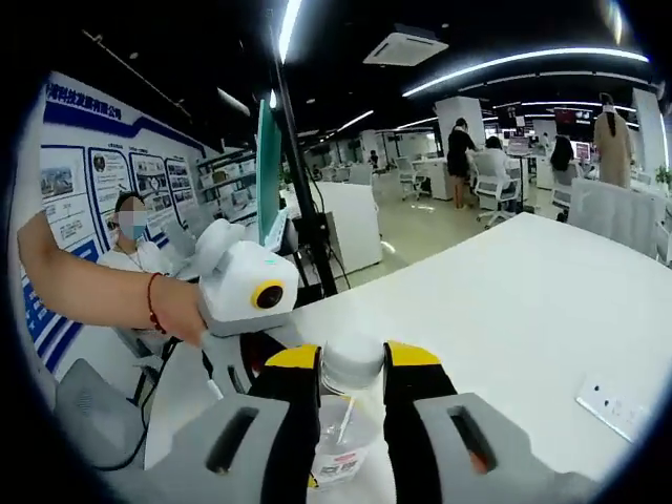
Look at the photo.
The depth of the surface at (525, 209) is 2435 mm.
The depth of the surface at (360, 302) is 423 mm.
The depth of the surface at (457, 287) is 395 mm.
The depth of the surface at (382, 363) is 106 mm.
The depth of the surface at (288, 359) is 86 mm.
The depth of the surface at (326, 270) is 570 mm.
